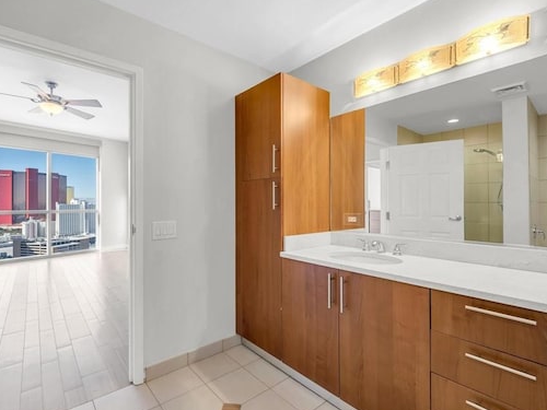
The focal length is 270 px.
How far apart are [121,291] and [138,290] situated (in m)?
2.29

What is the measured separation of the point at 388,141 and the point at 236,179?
123 centimetres

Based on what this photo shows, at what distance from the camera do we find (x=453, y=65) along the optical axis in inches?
66.8

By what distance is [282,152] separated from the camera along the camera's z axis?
75.6 inches

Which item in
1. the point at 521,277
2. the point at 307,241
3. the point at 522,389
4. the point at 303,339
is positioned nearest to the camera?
the point at 522,389

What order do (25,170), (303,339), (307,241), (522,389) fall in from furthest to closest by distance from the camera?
(25,170) → (307,241) → (303,339) → (522,389)

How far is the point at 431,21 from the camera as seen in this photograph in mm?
1796

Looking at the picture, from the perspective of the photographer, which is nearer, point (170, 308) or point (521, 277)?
point (521, 277)

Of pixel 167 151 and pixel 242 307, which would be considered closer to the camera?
pixel 167 151

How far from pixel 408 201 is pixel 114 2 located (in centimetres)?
236

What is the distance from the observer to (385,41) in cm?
201

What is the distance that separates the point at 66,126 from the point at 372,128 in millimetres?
5769

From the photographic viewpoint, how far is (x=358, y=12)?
191 cm

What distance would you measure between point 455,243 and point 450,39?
1.25 metres

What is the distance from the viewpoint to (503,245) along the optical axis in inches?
60.9

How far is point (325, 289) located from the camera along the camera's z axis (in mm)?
1657

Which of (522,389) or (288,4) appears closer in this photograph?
(522,389)

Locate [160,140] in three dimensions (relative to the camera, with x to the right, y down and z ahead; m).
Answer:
(-0.83, -0.47, 1.89)

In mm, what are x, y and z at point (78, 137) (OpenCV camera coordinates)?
(-4360, -1505, 5696)

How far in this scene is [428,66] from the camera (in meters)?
1.80

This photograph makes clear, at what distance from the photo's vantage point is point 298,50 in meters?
2.33

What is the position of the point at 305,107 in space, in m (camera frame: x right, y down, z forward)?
(0.24, -0.76, 2.11)

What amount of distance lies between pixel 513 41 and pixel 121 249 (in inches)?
299
